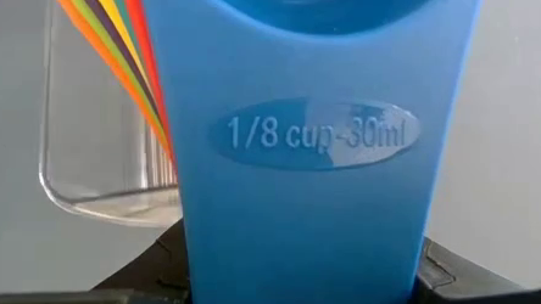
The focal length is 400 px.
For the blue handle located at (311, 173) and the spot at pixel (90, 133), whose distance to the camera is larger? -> The spot at pixel (90, 133) is the more distant one.
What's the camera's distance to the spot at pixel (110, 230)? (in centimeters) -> Maybe 24.9 cm.
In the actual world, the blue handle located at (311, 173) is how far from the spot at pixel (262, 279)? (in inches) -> Roughly 0.7 in.
